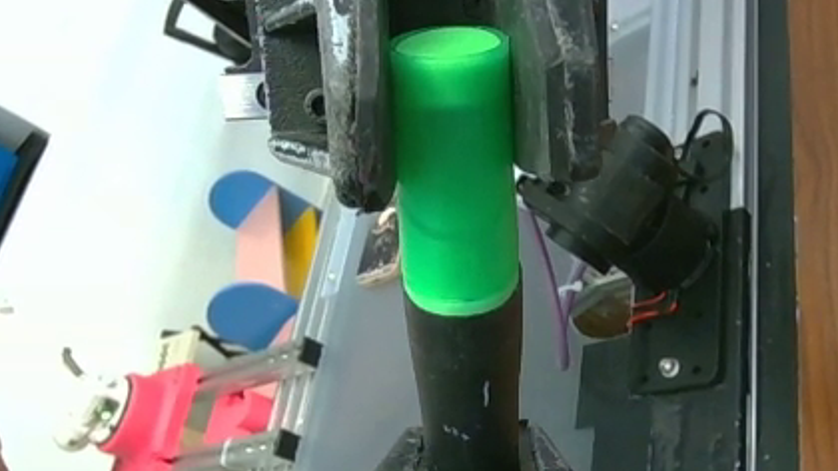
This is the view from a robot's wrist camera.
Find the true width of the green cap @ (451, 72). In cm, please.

1.3

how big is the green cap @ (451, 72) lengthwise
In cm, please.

3.4

